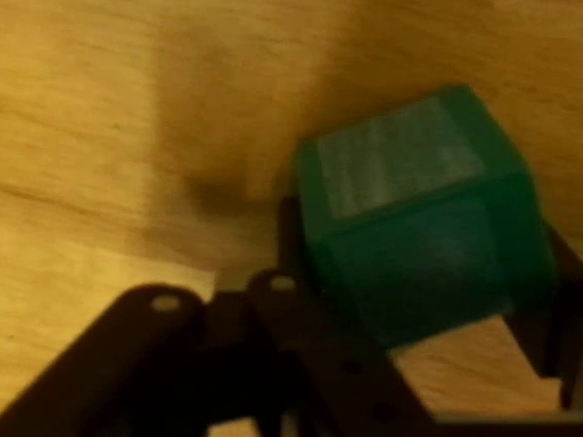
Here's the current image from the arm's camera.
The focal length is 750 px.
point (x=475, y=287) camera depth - 5.2 inches
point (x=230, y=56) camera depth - 5.9 inches
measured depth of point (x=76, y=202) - 6.5 inches
